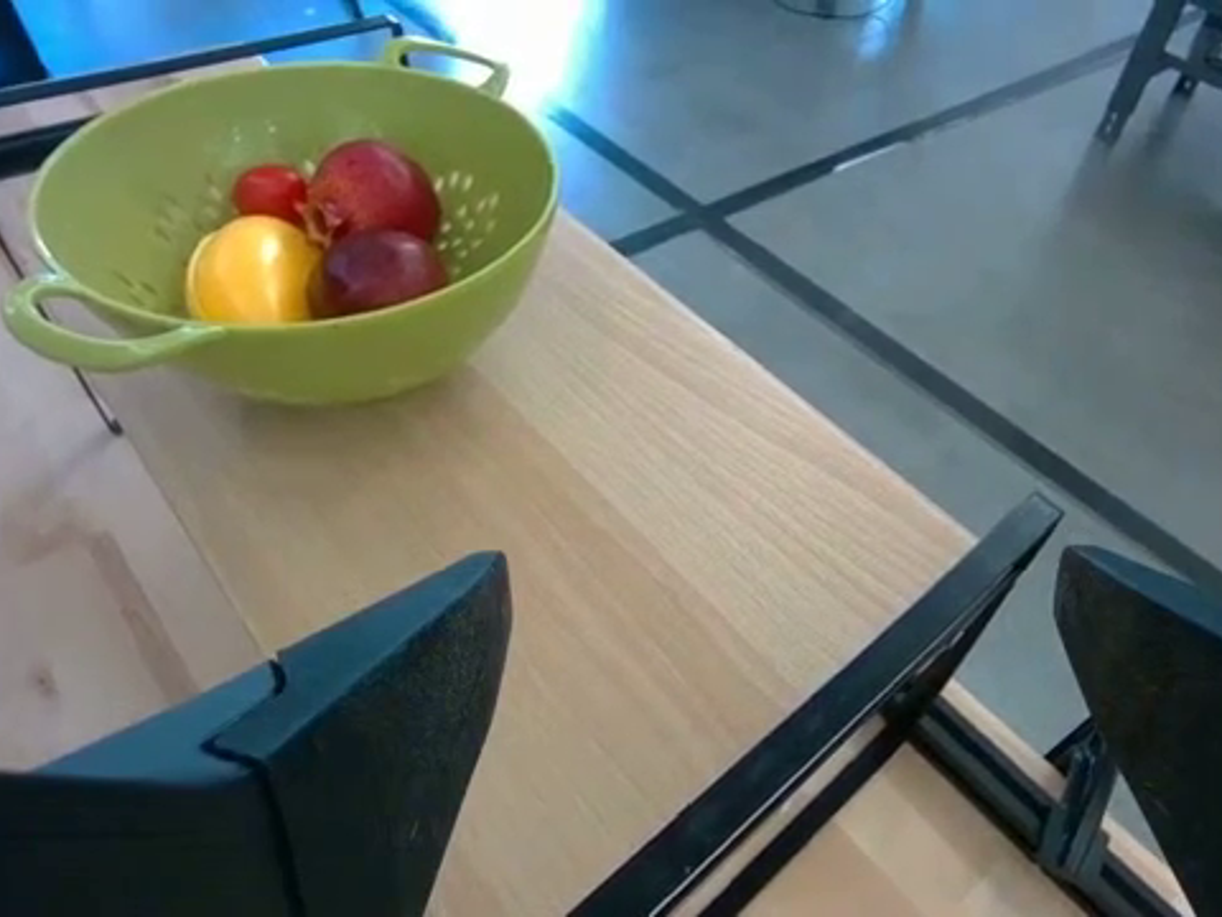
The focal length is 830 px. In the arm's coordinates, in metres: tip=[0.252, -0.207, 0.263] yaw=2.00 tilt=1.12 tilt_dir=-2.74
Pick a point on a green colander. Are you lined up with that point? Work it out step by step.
Green colander: at (128, 202)
Going straight down, the gripper lands at: (742, 845)
Offset right in the picture ≈ -0.203 m
Offset up in the picture ≈ 0.183 m
Picture right, in the arm's axes = (cos(yaw), sin(yaw)) = (cos(2.00), sin(2.00)) = (-0.416, 0.909)
Picture up, in the arm's axes = (-sin(yaw), cos(yaw)) = (-0.909, -0.416)
Move = offset right · picture right + offset up · picture up = -0.203 · (-0.416, 0.909) + 0.183 · (-0.909, -0.416) = (-0.082, -0.261) m
Target = tip + move = (0.252, -0.207) + (-0.082, -0.261) = (0.170, -0.468) m
Length of the move = √((-0.082)² + (-0.261)²) = 0.274 m
Lined up (within 0.02 m)? 0.274 ≥ 0.02, so no
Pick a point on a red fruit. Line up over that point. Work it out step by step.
Red fruit: at (370, 194)
Going straight down, the gripper lands at: (742, 845)
Offset right in the picture ≈ -0.130 m
Offset up in the picture ≈ 0.200 m
Picture right, in the arm's axes = (cos(yaw), sin(yaw)) = (cos(2.00), sin(2.00)) = (-0.416, 0.909)
Picture up, in the arm's axes = (-sin(yaw), cos(yaw)) = (-0.909, -0.416)
Move = offset right · picture right + offset up · picture up = -0.130 · (-0.416, 0.909) + 0.200 · (-0.909, -0.416) = (-0.128, -0.201) m
Target = tip + move = (0.252, -0.207) + (-0.128, -0.201) = (0.124, -0.408) m
Length of the move = √((-0.128)² + (-0.201)²) = 0.238 m
Lined up already (within 0.02 m)? 0.238 ≥ 0.02, so no
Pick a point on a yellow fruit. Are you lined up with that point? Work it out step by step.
Yellow fruit: at (253, 263)
Going straight down, the gripper lands at: (742, 845)
Offset right in the picture ≈ -0.160 m
Offset up in the picture ≈ 0.167 m
Picture right, in the arm's axes = (cos(yaw), sin(yaw)) = (cos(2.00), sin(2.00)) = (-0.416, 0.909)
Picture up, in the arm's axes = (-sin(yaw), cos(yaw)) = (-0.909, -0.416)
Move = offset right · picture right + offset up · picture up = -0.160 · (-0.416, 0.909) + 0.167 · (-0.909, -0.416) = (-0.085, -0.215) m
Target = tip + move = (0.252, -0.207) + (-0.085, -0.215) = (0.167, -0.422) m
Length of the move = √((-0.085)² + (-0.215)²) = 0.231 m
Lined up (within 0.02 m)? 0.231 ≥ 0.02, so no
